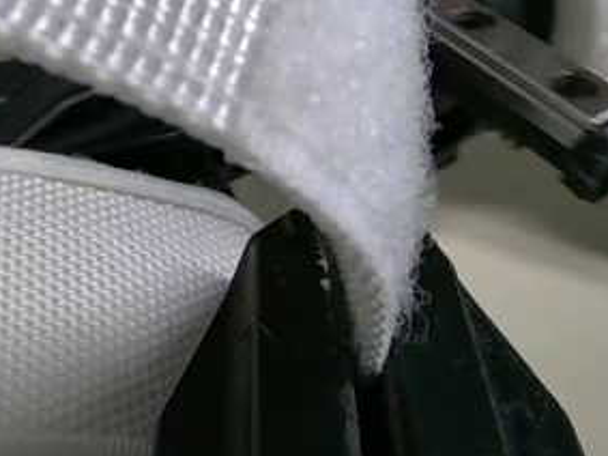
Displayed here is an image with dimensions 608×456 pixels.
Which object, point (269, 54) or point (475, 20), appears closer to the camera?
point (269, 54)

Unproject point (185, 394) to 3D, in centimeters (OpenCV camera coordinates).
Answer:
(-0.9, 1.2, 6.4)

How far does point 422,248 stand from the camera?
0.251 feet

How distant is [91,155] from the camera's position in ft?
0.372

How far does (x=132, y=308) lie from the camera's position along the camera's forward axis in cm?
9.3

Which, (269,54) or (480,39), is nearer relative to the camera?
(269,54)

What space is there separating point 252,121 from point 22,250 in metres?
0.046

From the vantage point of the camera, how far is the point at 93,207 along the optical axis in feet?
0.323

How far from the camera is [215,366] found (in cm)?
6.5

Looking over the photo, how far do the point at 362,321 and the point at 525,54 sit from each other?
0.070 metres

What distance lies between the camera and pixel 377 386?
66 mm

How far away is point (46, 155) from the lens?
3.94 inches

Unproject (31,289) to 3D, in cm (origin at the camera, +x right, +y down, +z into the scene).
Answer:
(-2.9, 0.7, 9.0)

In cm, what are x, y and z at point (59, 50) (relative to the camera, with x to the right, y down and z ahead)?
(-1.5, -1.1, 5.1)

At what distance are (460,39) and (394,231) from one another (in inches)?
2.64

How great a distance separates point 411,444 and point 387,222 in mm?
16

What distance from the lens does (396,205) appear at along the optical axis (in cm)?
6.7

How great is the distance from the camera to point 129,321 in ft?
0.303

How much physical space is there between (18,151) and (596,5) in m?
0.098
